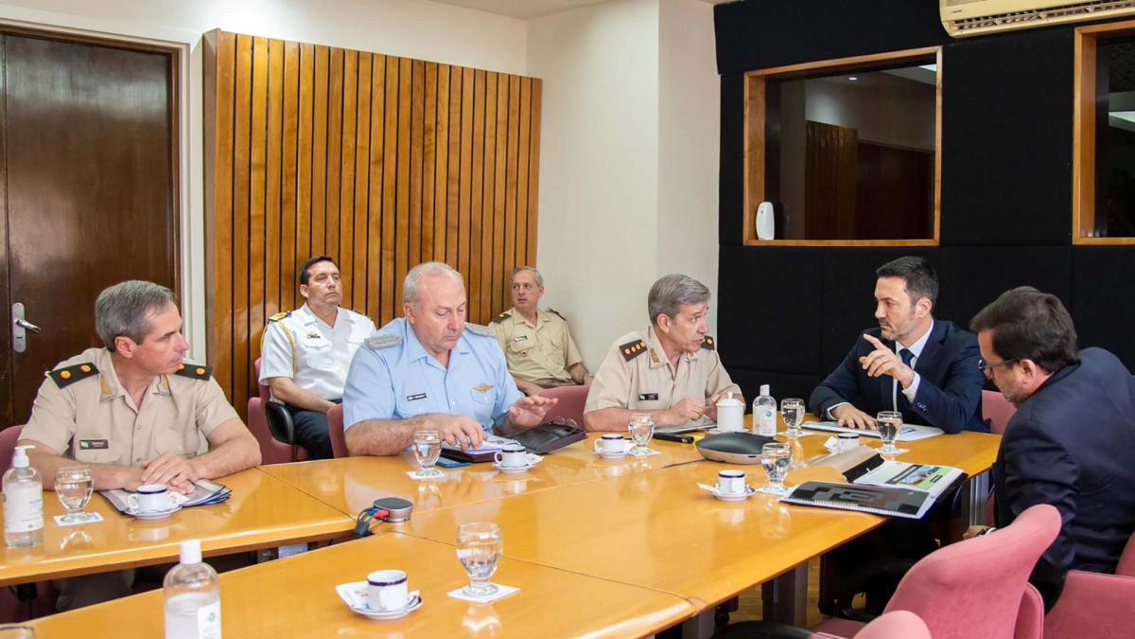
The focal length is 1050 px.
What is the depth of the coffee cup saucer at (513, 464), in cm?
346.7
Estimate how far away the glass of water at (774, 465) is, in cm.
314.6
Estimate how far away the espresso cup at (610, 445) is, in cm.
372.1
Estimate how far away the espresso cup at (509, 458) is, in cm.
343.8
